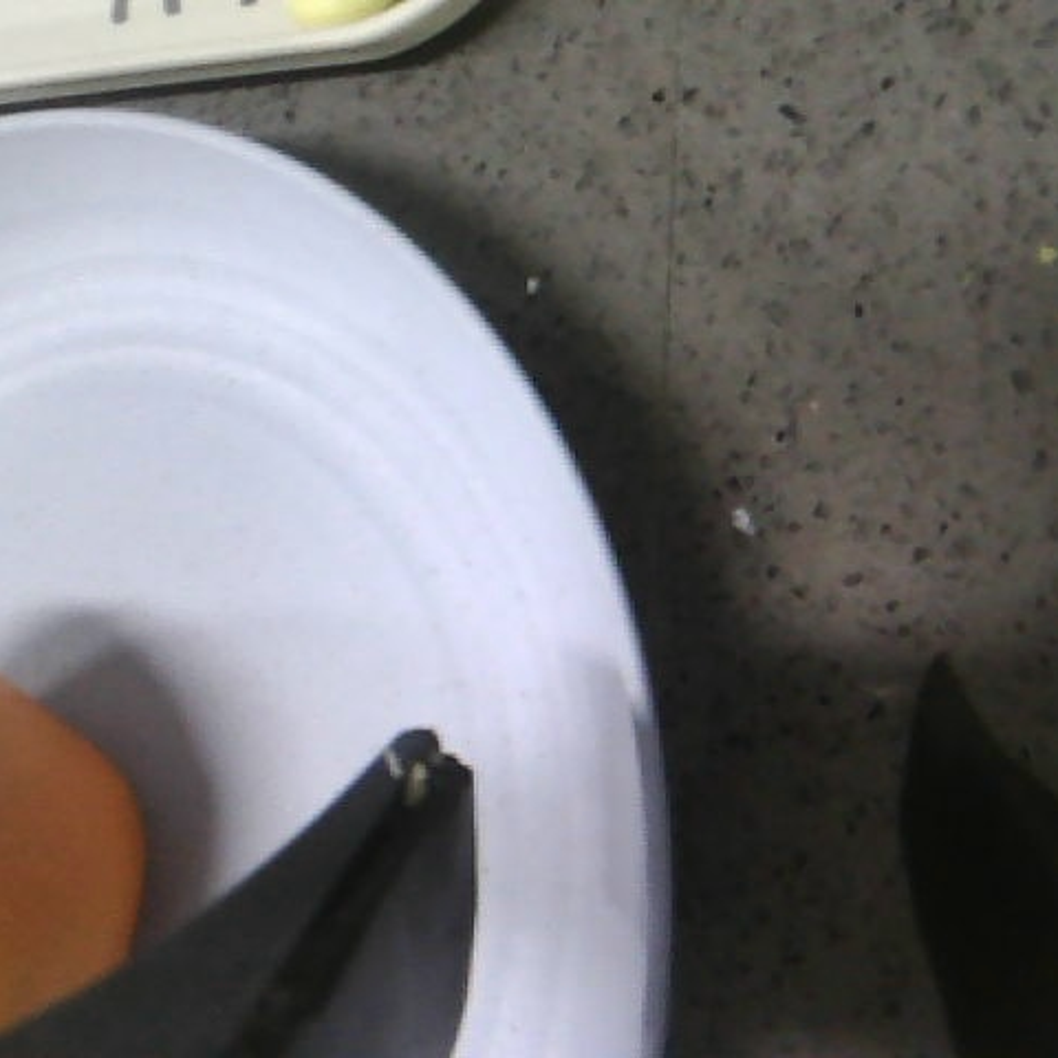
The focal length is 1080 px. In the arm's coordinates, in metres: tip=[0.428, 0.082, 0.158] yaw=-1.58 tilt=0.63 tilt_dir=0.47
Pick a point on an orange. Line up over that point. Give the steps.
Orange: at (51, 821)
Spot straight below the gripper: (776, 779)
Error right in the picture ~ -0.094 m
Error up in the picture ~ -0.003 m
Picture right, in the arm's axes = (cos(yaw), sin(yaw)) = (cos(-1.58), sin(-1.58)) = (-0.009, -1.000)
Picture up, in the arm's axes = (-sin(yaw), cos(yaw)) = (1.000, -0.009)
Move = error right * picture right + error up * picture up = -0.094 * (-0.009, -1.000) + (-0.003) * (1.000, -0.009) = (-0.002, 0.094) m
Target = tip + move = (0.428, 0.082) + (-0.002, 0.094) = (0.426, 0.176) m
Distance to move = sqrt((-0.002)**2 + 0.094**2) = 0.094 m
Lined up before moving (within 0.02 m)? 0.094 >= 0.02, so no
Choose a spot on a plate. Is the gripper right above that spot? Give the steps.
Plate: at (281, 527)
Spot straight below the gripper: (776, 779)
Error right in the picture ~ -0.079 m
Error up in the picture ~ 0.041 m
Picture right, in the arm's axes = (cos(yaw), sin(yaw)) = (cos(-1.58), sin(-1.58)) = (-0.009, -1.000)
Picture up, in the arm's axes = (-sin(yaw), cos(yaw)) = (1.000, -0.009)
Move = error right * picture right + error up * picture up = -0.079 * (-0.009, -1.000) + 0.041 * (1.000, -0.009) = (0.042, 0.079) m
Target = tip + move = (0.428, 0.082) + (0.042, 0.079) = (0.470, 0.161) m
Distance to move = sqrt(0.042**2 + 0.079**2) = 0.089 m
Lined up (within 0.02 m)? 0.089 >= 0.02, so no
